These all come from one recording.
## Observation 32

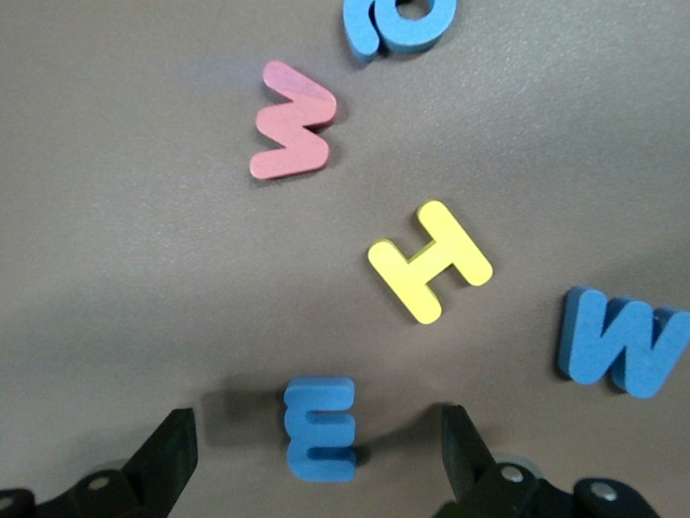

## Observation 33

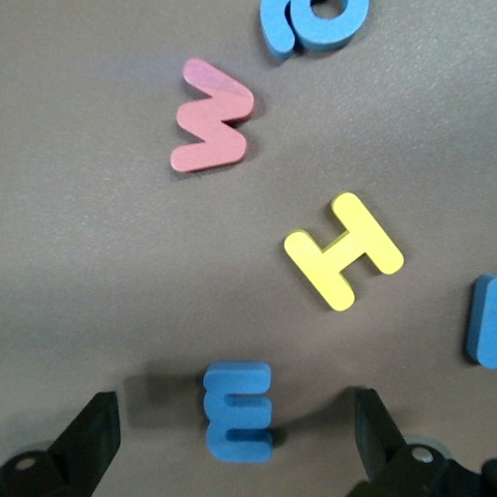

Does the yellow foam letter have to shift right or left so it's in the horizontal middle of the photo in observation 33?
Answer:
Left.
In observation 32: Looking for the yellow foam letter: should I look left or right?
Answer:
Right.
